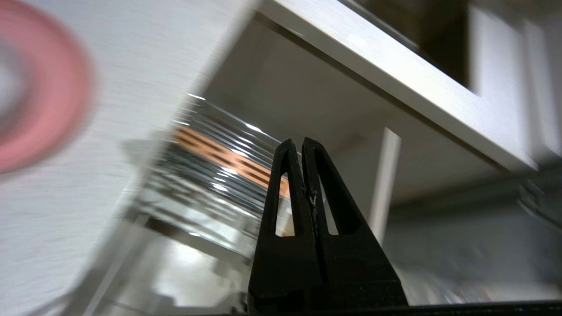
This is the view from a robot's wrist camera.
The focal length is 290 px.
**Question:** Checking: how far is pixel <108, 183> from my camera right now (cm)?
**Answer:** approximately 31.8 cm

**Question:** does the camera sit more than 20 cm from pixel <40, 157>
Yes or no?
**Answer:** yes

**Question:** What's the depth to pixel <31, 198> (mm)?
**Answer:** approximately 291 mm

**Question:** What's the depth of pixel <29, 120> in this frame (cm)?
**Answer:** approximately 30.9 cm

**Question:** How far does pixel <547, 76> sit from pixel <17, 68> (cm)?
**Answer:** approximately 112.1 cm

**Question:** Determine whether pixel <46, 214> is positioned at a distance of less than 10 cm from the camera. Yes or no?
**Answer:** no

